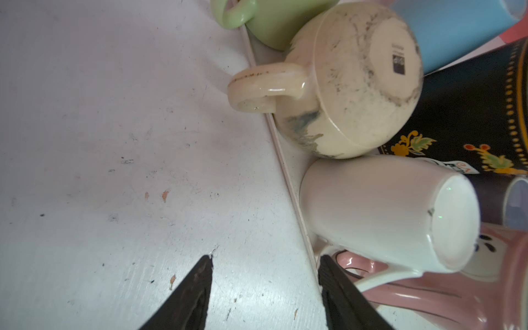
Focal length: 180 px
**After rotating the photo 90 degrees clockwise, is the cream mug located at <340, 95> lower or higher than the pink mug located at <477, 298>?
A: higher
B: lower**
A

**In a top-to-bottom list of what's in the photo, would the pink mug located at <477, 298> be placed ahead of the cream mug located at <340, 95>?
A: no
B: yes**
A

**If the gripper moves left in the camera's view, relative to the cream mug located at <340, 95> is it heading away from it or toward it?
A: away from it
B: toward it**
A

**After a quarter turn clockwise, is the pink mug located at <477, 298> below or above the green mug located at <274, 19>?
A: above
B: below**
B

